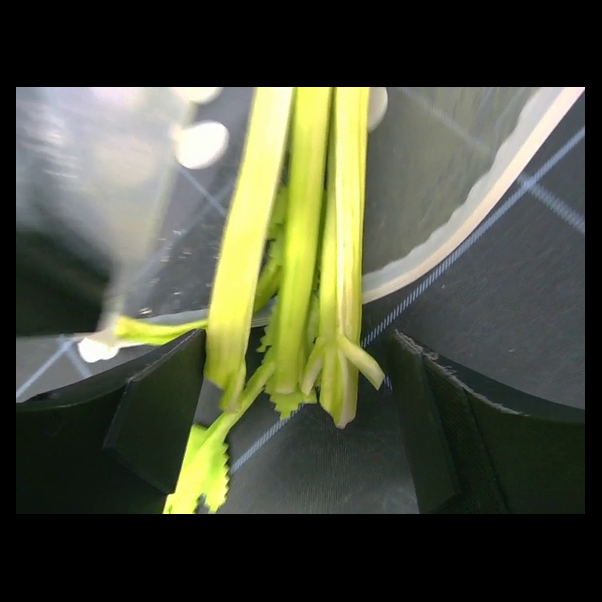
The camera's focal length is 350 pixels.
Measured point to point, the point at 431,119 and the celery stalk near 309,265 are 9.3cm apart.
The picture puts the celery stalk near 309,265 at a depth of 14.6cm.
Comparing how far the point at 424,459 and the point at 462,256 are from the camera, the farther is the point at 462,256.
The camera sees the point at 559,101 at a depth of 15.5cm.
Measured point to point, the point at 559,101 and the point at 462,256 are 8.4cm apart.
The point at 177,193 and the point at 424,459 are 16.2cm apart.
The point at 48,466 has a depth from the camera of 6.0cm.
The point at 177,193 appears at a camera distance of 17.8cm.
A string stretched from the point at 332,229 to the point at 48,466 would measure 11.8cm.
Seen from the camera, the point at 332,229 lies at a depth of 14.5cm.
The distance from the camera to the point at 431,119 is 16.3cm.
